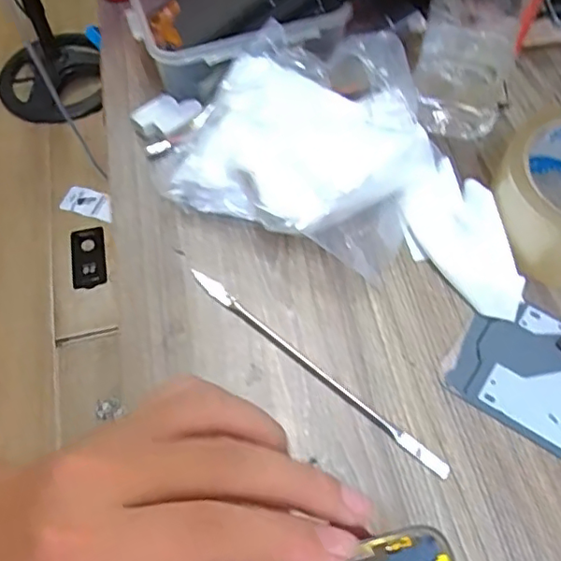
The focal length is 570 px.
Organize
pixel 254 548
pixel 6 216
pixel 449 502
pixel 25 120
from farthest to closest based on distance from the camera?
pixel 25 120 → pixel 6 216 → pixel 449 502 → pixel 254 548

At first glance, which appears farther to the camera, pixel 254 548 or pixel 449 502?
pixel 449 502

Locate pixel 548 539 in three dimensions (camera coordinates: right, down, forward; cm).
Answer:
(12.2, 11.8, 26.1)

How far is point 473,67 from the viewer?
375 mm

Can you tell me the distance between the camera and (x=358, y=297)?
12.86 inches

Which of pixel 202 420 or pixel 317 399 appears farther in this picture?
pixel 317 399

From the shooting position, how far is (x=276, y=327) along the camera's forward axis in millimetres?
317

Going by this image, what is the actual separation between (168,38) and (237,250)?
0.534ft

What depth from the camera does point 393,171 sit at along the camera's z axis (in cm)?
33.0

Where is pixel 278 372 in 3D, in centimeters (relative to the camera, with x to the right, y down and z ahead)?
(-0.1, 4.9, 30.3)

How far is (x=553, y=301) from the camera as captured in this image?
1.045 ft

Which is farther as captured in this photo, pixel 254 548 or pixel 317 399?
pixel 317 399

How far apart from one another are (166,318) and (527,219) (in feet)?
0.683

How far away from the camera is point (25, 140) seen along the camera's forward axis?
1.385 meters

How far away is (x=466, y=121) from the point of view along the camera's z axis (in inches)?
14.98

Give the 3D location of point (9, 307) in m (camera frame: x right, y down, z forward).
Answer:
(-0.558, 0.055, 1.181)

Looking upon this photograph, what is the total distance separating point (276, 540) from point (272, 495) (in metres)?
0.015

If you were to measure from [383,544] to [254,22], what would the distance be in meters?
0.304

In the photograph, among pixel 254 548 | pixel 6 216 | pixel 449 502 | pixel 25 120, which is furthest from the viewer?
pixel 25 120

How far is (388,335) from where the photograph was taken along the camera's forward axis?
31.5 centimetres

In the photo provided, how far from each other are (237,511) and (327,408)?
10.7cm

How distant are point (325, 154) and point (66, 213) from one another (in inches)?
42.79

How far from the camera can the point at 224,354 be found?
306 mm
